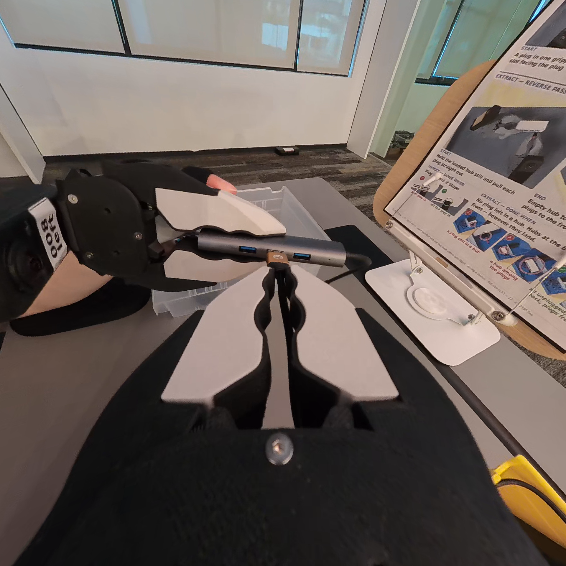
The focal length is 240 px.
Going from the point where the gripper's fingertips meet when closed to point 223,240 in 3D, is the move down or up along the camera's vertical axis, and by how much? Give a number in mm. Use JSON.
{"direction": "up", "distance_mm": 25}

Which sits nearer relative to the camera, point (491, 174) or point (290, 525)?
point (290, 525)

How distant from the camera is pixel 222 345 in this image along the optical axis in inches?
3.14

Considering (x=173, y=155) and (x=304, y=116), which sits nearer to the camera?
(x=173, y=155)

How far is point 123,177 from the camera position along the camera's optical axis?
153 mm

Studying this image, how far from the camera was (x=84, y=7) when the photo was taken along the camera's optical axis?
5.498ft

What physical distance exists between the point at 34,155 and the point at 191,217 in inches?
110.22

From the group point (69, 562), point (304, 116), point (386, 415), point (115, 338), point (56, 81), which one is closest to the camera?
point (69, 562)

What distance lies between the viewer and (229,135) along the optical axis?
260.2 cm

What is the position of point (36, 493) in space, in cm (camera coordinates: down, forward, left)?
(21.0, 23.8, 24.7)

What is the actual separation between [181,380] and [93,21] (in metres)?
2.886

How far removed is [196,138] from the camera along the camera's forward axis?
8.127 ft

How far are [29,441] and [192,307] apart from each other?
22.8 cm

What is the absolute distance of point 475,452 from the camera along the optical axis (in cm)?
5.3

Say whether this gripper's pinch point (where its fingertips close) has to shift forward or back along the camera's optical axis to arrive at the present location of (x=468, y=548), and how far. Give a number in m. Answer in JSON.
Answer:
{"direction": "back", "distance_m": 0.107}

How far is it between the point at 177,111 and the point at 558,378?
11.043 ft

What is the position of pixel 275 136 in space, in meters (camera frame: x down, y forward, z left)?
(-1.744, 2.830, 0.086)

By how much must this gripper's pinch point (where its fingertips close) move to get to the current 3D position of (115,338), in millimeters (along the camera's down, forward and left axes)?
(89, 210, 249)

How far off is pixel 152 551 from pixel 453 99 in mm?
496

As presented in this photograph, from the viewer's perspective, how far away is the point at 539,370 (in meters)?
0.398

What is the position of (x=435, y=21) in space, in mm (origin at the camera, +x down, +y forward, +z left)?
(-2567, 2330, -1497)

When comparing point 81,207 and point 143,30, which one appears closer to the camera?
point 81,207

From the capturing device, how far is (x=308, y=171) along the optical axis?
2645 mm

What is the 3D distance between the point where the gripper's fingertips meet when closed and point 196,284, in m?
0.085

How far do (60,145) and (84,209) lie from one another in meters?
2.848

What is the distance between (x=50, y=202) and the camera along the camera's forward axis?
151 millimetres

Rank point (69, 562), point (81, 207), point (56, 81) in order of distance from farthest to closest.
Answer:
point (56, 81)
point (81, 207)
point (69, 562)
